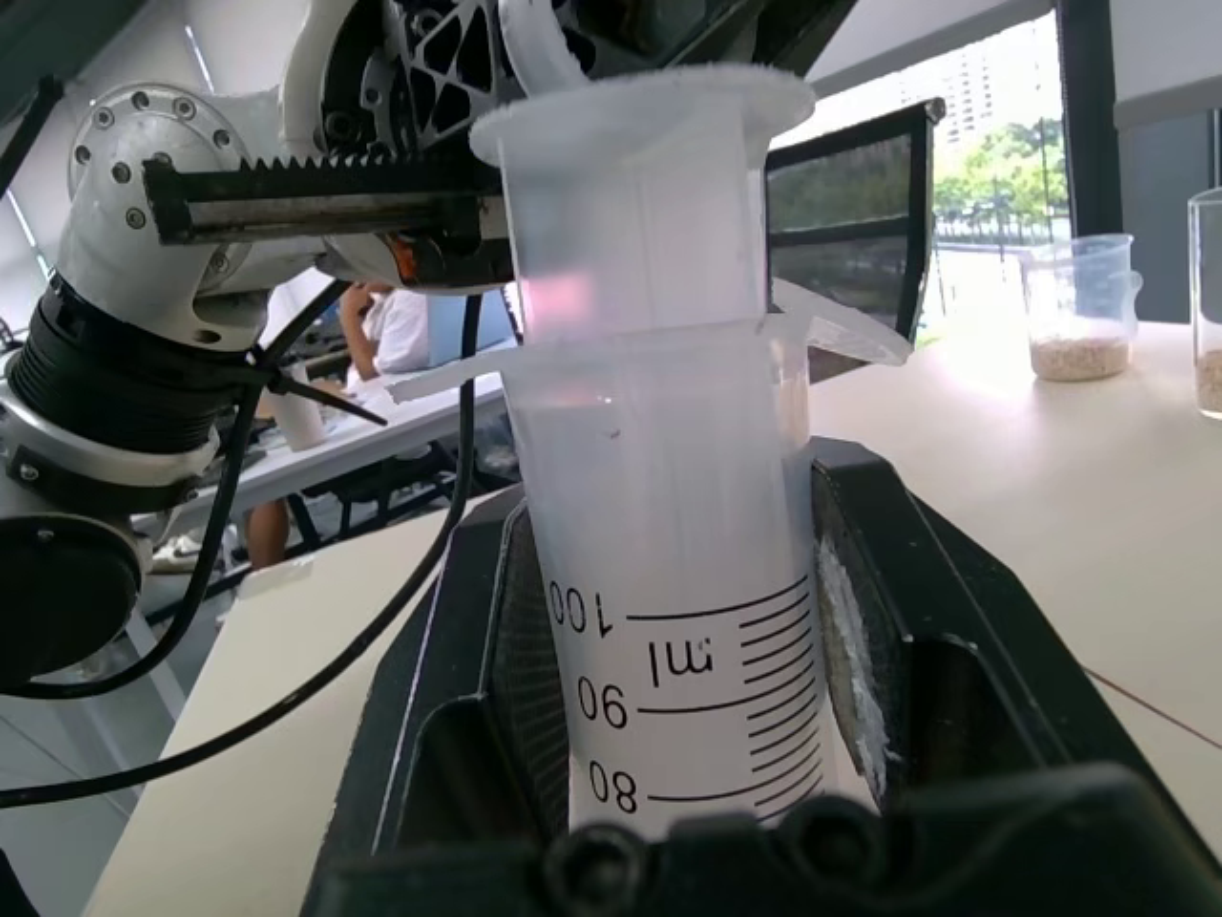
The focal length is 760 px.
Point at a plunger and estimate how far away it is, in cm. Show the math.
Position in the image: (640, 190)
Opposite edges: (637, 75), (669, 325)
Span in pixels = √((669 − 637)² + (325 − 75)²) = 252 px
Real span ≈ 2.3 cm
Distance = focal length × real span / span in pixels = 760 × 2.3 / 252 = 6.9 cm
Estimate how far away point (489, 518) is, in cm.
8.4
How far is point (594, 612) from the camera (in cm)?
7.8
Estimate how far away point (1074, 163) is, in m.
0.844
